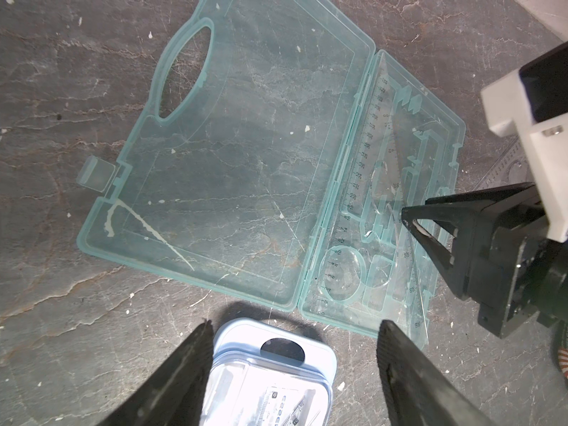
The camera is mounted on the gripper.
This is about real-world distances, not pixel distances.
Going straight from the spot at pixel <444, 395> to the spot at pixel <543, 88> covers 0.150 m.
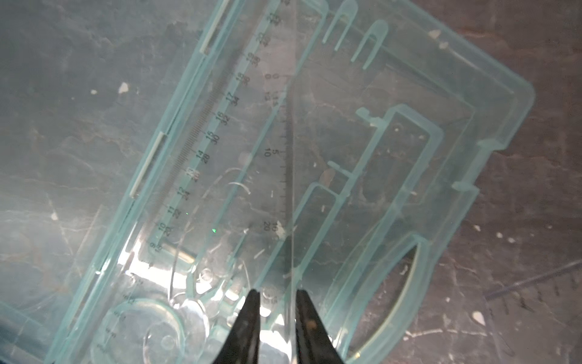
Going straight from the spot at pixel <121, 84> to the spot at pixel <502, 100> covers 0.204 m.
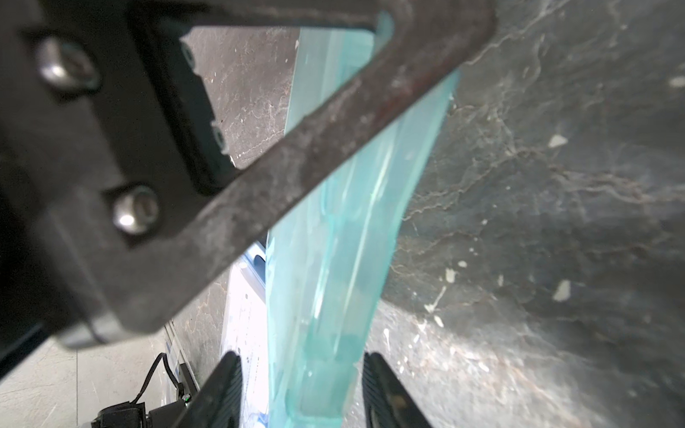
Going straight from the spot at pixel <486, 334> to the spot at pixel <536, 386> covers 0.019 m.
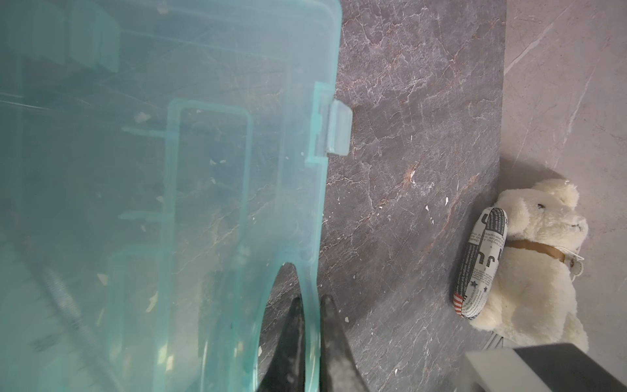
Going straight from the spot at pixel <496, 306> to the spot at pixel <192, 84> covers 0.451 m.
